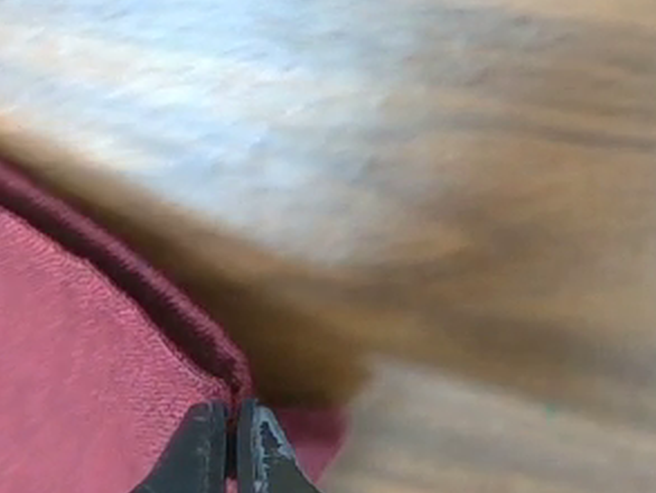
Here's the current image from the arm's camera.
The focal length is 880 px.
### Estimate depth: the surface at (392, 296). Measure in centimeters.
15.9 centimeters.

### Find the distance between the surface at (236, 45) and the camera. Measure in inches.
5.9 inches.

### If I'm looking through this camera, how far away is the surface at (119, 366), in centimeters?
17.5 centimeters.

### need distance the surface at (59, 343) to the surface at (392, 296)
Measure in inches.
2.8 inches.

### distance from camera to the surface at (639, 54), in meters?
0.130 meters.

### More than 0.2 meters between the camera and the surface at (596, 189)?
No.

